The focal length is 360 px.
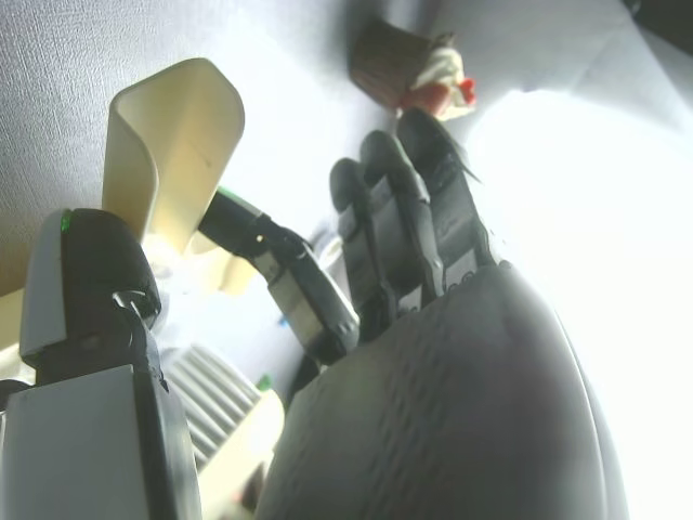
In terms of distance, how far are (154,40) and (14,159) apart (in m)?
0.063

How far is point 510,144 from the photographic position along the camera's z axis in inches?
12.09

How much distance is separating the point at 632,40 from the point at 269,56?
0.222 meters

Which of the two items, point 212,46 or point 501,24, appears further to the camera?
point 501,24

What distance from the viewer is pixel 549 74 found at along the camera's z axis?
255 mm

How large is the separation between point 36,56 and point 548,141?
1.010 feet

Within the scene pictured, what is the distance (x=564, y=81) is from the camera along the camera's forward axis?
25.2 centimetres

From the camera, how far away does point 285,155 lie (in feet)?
0.793

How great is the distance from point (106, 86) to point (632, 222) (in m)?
0.352

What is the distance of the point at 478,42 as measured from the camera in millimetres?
274

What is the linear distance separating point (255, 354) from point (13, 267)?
322 millimetres

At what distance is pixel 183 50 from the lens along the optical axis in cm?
14.0

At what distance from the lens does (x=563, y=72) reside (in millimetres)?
249

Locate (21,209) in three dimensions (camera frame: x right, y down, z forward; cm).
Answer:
(-12.5, -2.4, 12.5)

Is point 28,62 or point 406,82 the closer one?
point 28,62

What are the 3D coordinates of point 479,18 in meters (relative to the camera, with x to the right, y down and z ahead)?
(0.081, -0.194, 0.266)

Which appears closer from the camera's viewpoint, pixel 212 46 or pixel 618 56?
pixel 212 46

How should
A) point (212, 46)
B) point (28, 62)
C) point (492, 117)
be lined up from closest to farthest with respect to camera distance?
point (28, 62)
point (212, 46)
point (492, 117)

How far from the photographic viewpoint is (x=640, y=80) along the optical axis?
0.227 m

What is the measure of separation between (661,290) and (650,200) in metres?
0.096

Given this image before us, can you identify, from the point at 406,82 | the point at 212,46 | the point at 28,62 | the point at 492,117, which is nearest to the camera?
the point at 28,62

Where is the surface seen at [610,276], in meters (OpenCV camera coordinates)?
(0.228, 0.000, 0.339)

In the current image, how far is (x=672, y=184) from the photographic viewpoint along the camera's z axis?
0.255 meters
